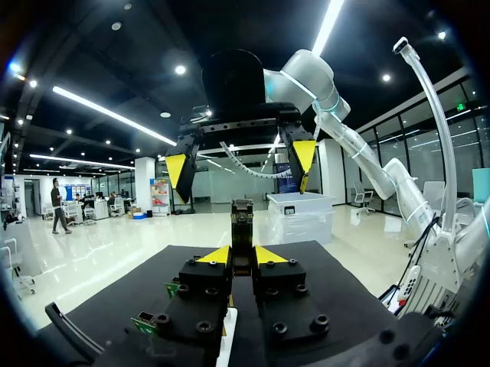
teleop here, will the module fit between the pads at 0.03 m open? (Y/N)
Y
